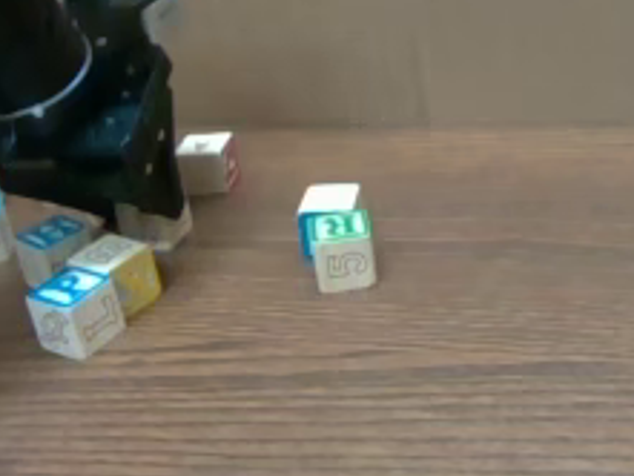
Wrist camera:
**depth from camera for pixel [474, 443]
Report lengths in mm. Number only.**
369

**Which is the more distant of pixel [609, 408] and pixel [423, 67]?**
pixel [423, 67]

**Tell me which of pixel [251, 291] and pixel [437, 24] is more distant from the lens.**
pixel [437, 24]

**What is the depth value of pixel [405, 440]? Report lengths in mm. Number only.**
378

